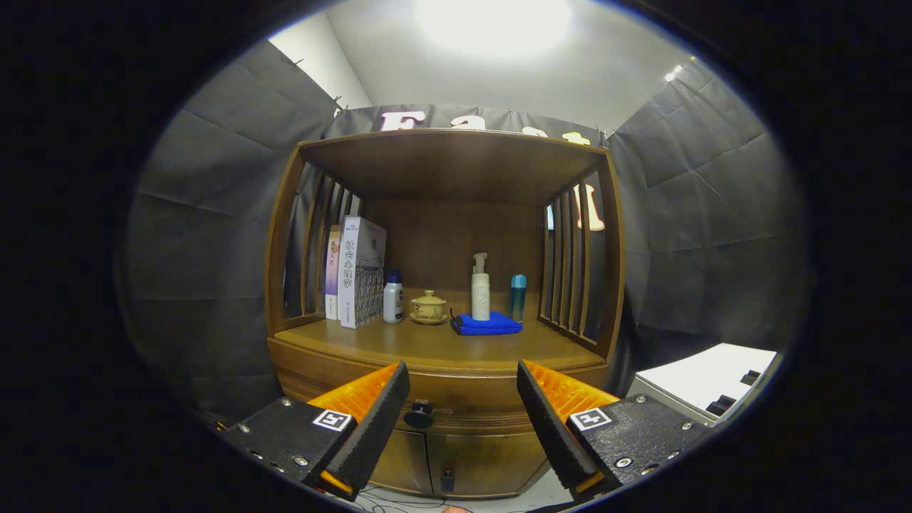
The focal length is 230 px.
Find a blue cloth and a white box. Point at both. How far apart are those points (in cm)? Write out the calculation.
Blue cloth: at (501, 325), depth ≈ 46.8 cm
White box: at (362, 250), depth ≈ 48.5 cm
Difference in the image plane ≈ 35.4 cm
Depth difference = 48.5 - 46.8 = 1.7 cm
Straight-line distance = √(difference in the image plane² + depth difference²) = √(35.4² + 1.7²) = 35.4 cm
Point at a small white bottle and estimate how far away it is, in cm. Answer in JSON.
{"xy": [394, 315], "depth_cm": 51.9}
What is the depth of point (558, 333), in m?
0.461
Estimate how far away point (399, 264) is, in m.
0.669
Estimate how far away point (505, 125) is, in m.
1.126
